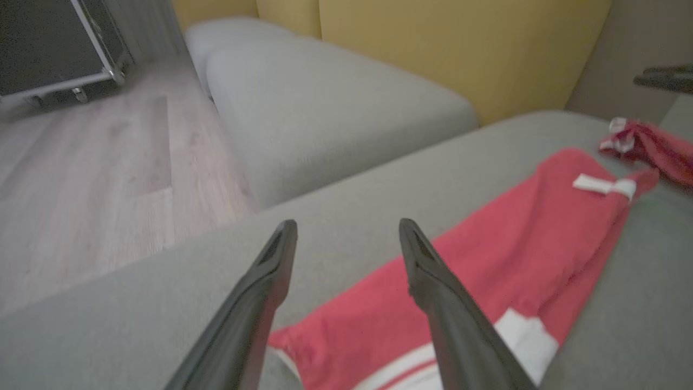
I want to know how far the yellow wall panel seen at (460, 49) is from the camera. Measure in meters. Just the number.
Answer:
0.694
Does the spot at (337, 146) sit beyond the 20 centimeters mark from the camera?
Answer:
yes
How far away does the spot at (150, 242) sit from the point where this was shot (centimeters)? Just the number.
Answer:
79.1
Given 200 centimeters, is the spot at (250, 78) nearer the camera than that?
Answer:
yes
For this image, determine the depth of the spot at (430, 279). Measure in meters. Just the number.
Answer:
0.074
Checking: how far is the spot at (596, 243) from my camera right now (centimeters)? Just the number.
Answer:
22.5
